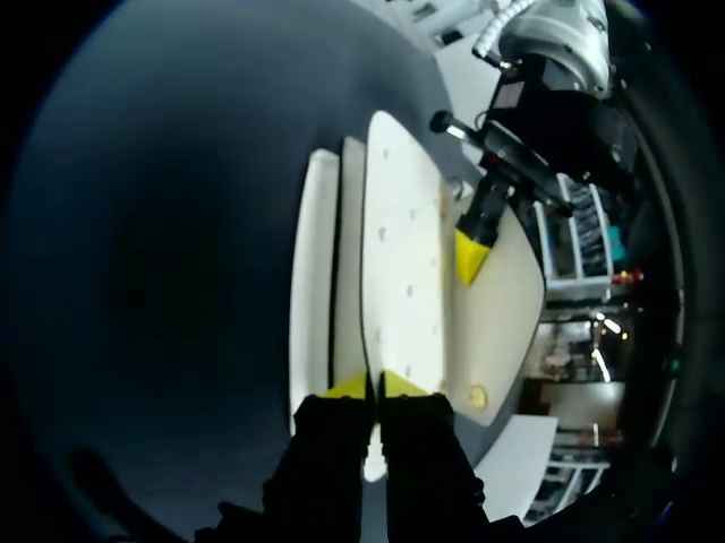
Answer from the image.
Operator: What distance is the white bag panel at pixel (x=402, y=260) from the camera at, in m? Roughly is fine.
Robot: 0.14 m
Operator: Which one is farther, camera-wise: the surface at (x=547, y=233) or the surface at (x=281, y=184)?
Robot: the surface at (x=547, y=233)
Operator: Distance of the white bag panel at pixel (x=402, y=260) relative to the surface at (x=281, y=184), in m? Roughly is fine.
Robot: 0.09 m
